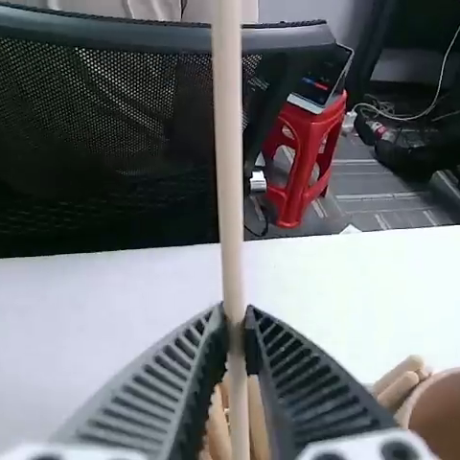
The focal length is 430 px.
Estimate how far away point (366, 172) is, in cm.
189.8
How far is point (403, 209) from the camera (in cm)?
176.0
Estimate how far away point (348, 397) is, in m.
0.091
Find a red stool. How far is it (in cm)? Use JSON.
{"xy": [310, 129], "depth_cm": 132.4}
